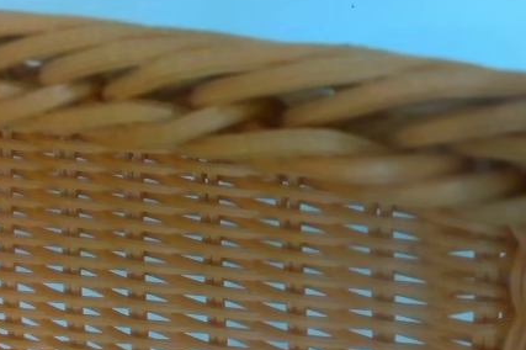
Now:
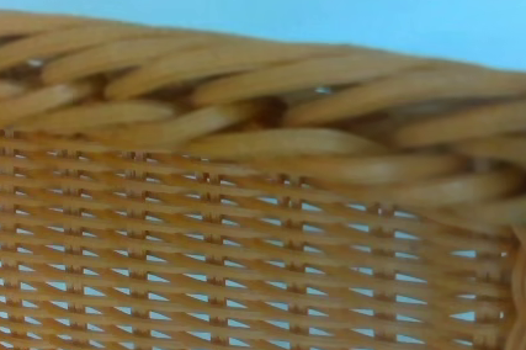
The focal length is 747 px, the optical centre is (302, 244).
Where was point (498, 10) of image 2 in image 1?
[437, 29]
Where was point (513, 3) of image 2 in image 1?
[451, 21]
